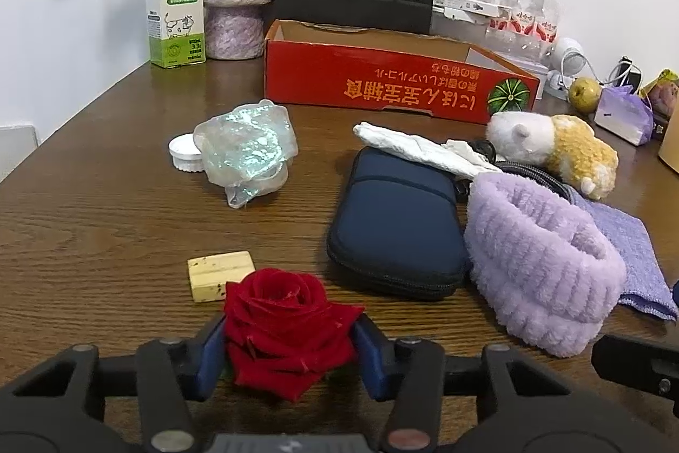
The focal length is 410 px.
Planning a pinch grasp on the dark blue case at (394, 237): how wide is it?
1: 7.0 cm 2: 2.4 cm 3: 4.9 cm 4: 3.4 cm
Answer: 1: 7.0 cm
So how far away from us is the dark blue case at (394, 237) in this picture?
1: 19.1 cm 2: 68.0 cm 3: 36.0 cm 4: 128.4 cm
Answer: 1: 19.1 cm
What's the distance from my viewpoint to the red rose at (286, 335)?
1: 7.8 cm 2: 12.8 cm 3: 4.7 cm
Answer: 2: 12.8 cm
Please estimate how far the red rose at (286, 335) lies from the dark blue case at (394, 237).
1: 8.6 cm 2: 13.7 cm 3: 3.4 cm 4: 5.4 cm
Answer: 1: 8.6 cm
